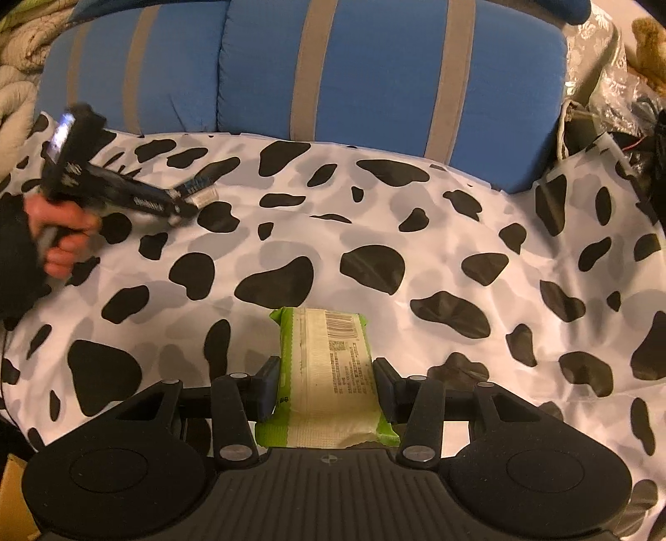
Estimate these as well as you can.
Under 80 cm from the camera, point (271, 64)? Yes.
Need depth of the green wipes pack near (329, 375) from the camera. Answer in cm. I'd say 13.2 cm.
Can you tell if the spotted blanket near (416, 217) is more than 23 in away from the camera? No.
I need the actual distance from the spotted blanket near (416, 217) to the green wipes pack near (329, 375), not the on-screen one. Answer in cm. Approximately 28.5 cm.
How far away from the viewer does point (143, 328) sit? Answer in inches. About 10.8 in.
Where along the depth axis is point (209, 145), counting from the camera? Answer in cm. Point (209, 145) sits about 48.3 cm away.
